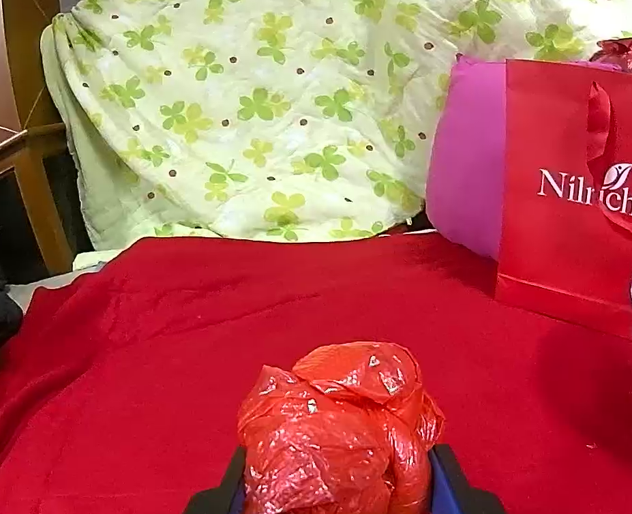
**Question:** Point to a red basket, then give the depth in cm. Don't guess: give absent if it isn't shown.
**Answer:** absent

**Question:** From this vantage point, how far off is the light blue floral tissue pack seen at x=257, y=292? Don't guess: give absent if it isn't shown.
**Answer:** absent

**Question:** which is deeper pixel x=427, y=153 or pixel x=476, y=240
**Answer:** Pixel x=427, y=153.

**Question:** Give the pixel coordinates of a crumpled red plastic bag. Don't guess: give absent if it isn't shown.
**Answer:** x=337, y=439

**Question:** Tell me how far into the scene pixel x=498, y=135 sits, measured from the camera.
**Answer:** About 59.0 centimetres.

